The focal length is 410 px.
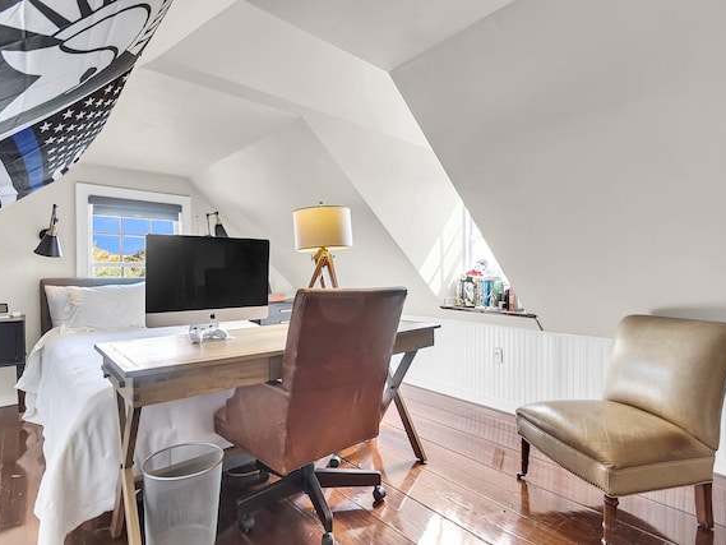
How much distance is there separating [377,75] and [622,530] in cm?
277

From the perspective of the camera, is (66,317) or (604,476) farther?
(66,317)

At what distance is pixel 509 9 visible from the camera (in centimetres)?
155

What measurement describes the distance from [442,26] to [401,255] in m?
1.95

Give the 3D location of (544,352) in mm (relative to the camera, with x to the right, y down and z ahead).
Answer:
(1277, 567, 2950)

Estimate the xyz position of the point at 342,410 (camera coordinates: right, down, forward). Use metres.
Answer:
(-0.09, 0.57, 1.71)

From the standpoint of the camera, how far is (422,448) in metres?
2.47

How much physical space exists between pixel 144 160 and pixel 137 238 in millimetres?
819

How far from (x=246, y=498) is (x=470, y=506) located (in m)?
1.01

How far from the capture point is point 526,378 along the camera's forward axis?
303 centimetres

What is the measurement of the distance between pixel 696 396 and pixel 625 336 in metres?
0.45

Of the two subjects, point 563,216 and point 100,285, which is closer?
point 563,216

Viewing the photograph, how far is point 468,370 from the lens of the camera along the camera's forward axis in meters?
3.40

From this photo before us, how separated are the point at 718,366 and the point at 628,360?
393mm

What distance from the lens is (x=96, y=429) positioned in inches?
62.7

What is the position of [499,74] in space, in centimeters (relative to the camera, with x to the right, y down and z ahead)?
(58, -84, 177)

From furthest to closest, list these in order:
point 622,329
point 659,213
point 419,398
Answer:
1. point 419,398
2. point 622,329
3. point 659,213

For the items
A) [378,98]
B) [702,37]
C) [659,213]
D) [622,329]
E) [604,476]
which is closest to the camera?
[702,37]

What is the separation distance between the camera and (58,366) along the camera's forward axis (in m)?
2.23

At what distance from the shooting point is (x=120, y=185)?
3.91 meters

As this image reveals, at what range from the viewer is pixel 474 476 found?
2.20 meters

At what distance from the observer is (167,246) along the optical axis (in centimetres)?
187

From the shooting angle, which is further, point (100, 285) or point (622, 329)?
point (100, 285)
